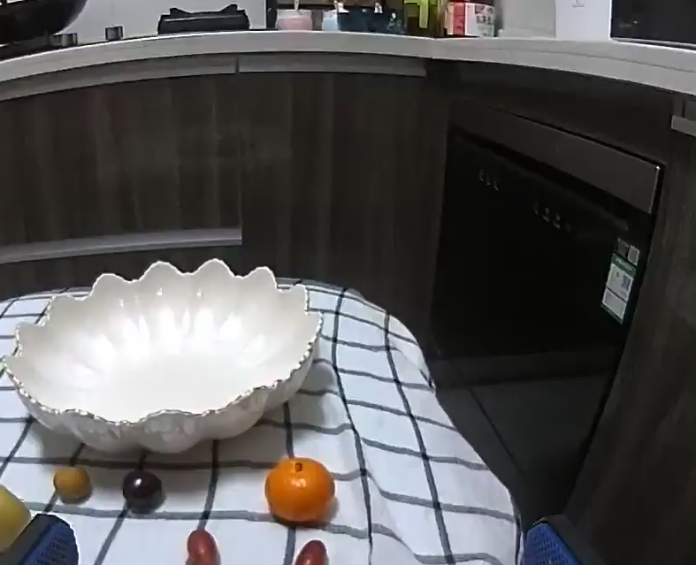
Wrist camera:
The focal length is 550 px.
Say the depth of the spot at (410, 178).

108.8 centimeters from the camera.

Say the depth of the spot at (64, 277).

102.0 centimeters from the camera.

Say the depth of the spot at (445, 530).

32.4 centimeters from the camera.

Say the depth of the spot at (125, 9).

130.5 centimeters from the camera.

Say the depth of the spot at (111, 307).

53.7 centimeters from the camera.

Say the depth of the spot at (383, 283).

117.1 centimeters from the camera.

